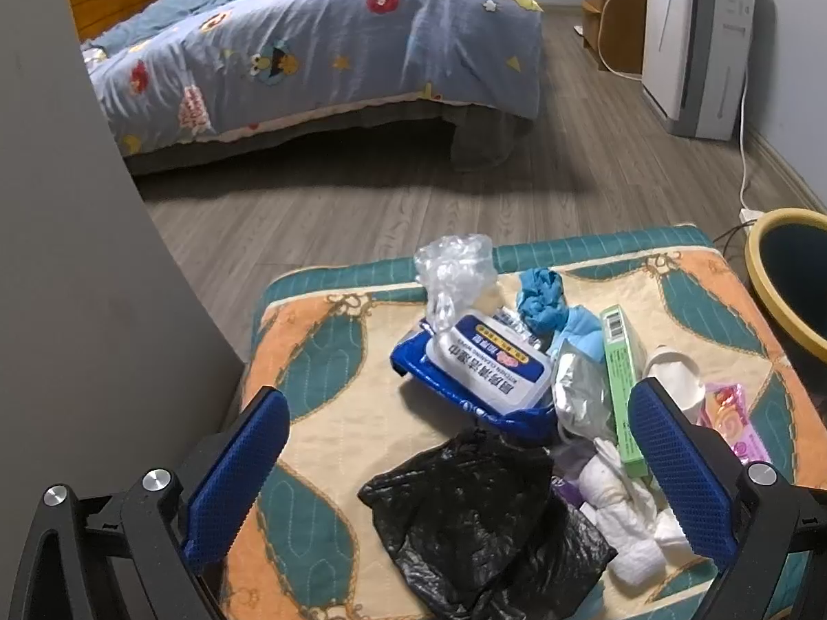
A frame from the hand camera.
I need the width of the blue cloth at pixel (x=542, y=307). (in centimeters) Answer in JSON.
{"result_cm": 4.5}
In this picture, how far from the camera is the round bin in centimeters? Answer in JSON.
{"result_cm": 45.0}
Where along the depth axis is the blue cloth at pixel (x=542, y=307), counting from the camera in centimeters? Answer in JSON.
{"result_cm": 36.9}
